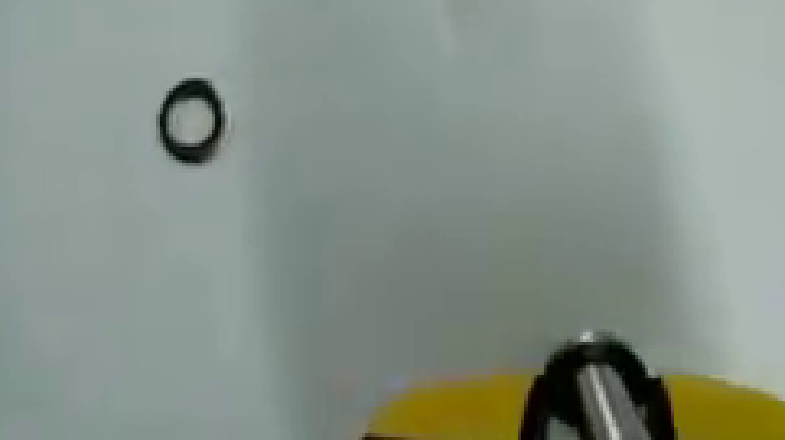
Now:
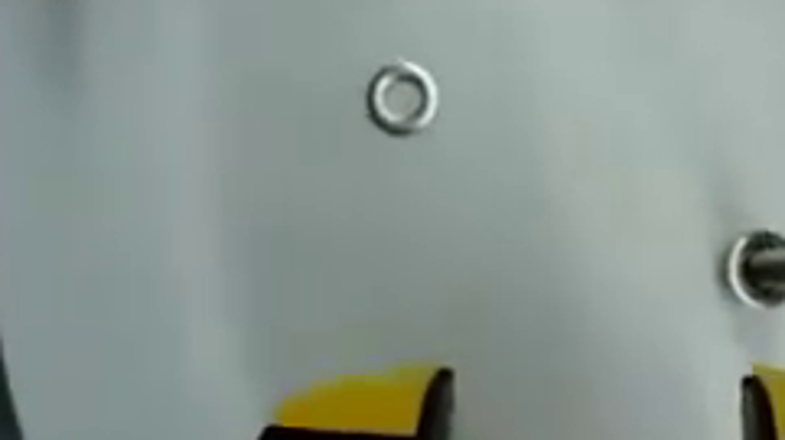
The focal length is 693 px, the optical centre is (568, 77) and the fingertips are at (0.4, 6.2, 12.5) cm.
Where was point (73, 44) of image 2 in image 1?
out of view
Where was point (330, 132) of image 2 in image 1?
[118, 158]
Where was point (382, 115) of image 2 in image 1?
[174, 139]
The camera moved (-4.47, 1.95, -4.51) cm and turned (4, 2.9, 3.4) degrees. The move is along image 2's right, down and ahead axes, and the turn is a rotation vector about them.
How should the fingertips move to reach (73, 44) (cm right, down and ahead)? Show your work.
Match in image 1: out of view, so can't triangulate
Estimated depth ~ 17.6 cm
Right of the camera ~ -15.4 cm
Down from the camera ~ -1.1 cm
Offset = (right, down, depth) - fingertips = (-15.4, -1.1, 17.6) - (0.4, 6.2, 12.5) = (-15.8, -7.3, 5.1) cm
Is that point where the fingertips would close? no
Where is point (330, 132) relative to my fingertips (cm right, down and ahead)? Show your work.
Match in image 1: (118, 158)
Lens distortion: too large to triangulate
Estimated depth ~ 17.6 cm
Right of the camera ~ -6.3 cm
Down from the camera ~ 1.4 cm
Offset = (right, down, depth) - fingertips = (-6.3, 1.4, 17.6) - (0.4, 6.2, 12.5) = (-6.7, -4.8, 5.1) cm
Is that point where the fingertips would close? no
